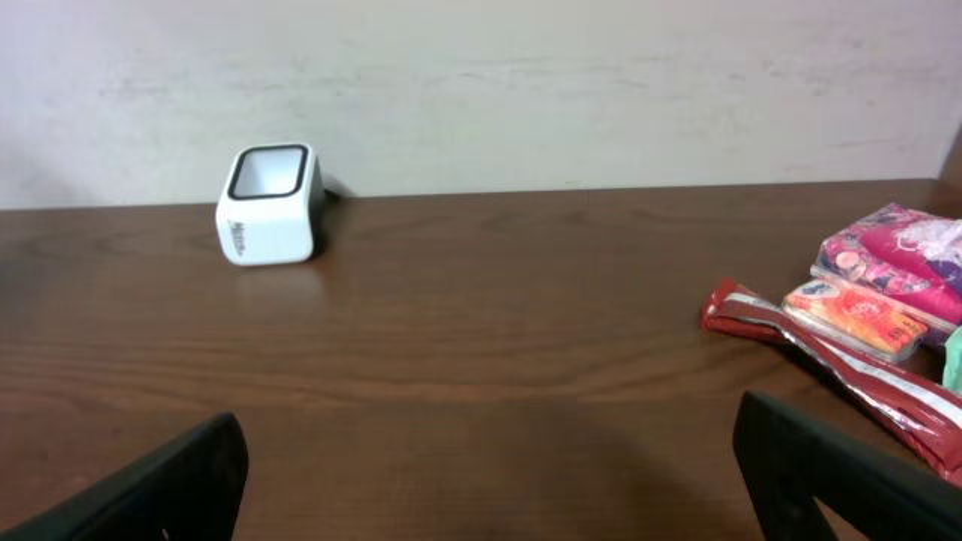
Prompt: how much left or right till im lined up with the white barcode scanner at (x=272, y=197)
Measure in m.
Response: 0.197 left

Prompt: how much left or right till im lined up with the long red wrapper at (x=917, y=408)
Measure in m.
Response: 0.248 right

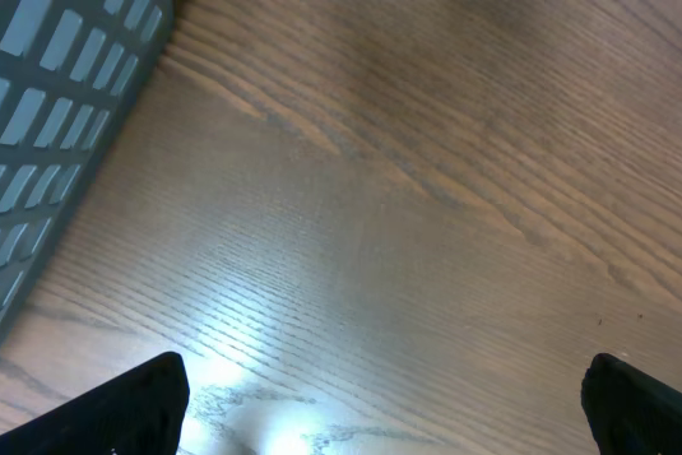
Prompt: how much left or right till im lined up with the grey basket at (x=65, y=51)
Measure in m.
Response: 0.140 left

